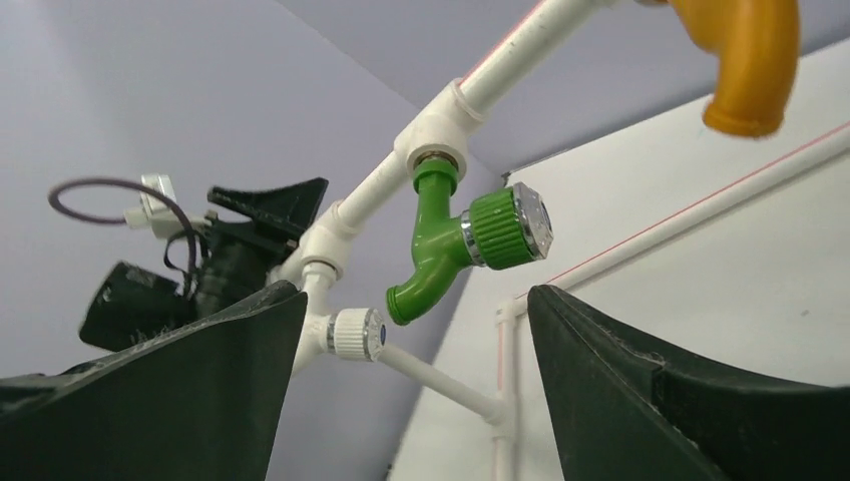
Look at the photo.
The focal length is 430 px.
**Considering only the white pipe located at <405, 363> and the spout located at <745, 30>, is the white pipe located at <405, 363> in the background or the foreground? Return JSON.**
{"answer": "the background"}

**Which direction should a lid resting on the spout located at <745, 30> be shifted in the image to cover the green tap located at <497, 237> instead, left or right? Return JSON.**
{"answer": "left"}

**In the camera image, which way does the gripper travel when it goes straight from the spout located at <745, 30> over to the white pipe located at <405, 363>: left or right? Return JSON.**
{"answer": "left"}

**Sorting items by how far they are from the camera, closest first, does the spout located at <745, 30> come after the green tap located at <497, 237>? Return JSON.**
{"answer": "no"}

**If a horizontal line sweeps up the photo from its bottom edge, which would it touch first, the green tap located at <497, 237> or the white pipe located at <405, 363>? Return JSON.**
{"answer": "the white pipe"}

